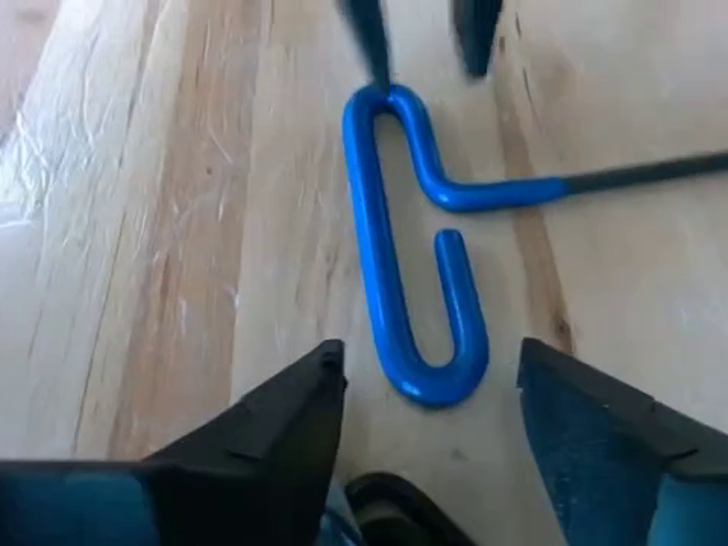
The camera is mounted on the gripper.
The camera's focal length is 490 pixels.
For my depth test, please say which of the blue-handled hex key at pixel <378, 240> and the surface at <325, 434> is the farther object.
the blue-handled hex key at pixel <378, 240>
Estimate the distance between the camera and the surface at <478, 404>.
~11.6 centimeters
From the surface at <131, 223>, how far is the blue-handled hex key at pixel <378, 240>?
~7.8 centimeters
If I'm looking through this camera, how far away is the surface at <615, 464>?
~6.7 centimeters
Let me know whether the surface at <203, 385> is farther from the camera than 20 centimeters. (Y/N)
N
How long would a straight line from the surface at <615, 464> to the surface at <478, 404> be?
~5.0 centimeters
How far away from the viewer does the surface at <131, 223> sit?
~15.4 centimeters
